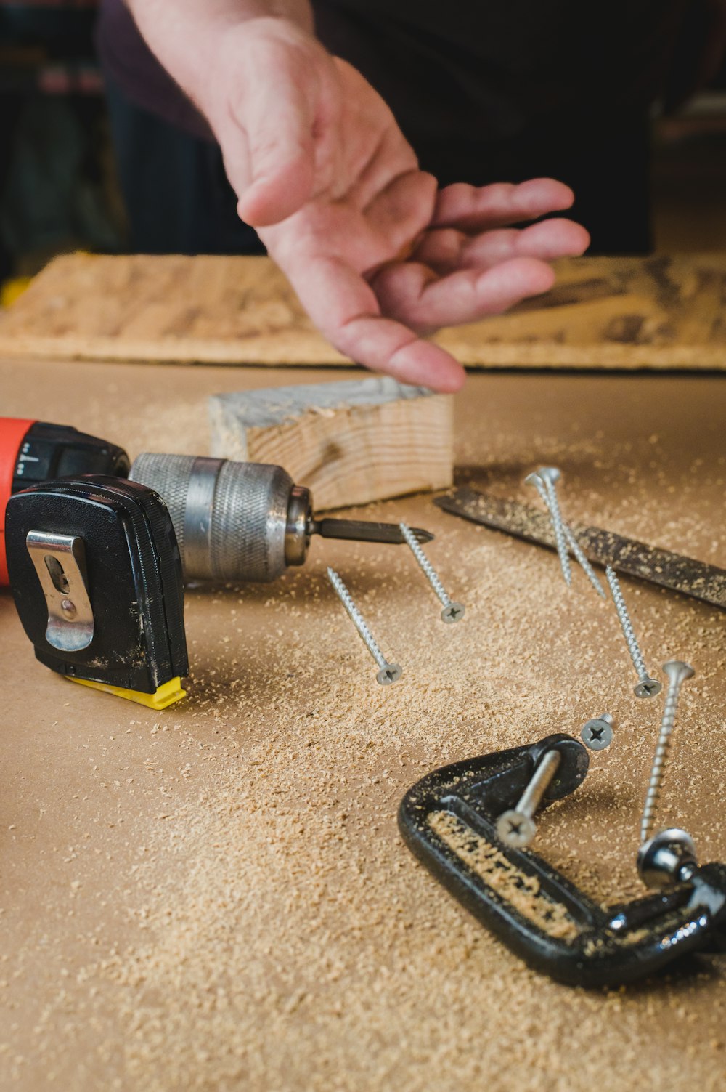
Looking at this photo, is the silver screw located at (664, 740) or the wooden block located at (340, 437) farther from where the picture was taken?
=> The farther one is the wooden block.
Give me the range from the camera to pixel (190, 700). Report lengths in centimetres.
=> Maybe 44.7 centimetres.
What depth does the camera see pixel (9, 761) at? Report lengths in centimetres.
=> Depth: 42.2 centimetres.
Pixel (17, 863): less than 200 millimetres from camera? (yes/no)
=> no
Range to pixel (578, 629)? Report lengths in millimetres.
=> Somewhere near 477 millimetres.
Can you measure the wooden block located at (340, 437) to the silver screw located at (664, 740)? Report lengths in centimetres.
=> I'd say 21.4 centimetres.
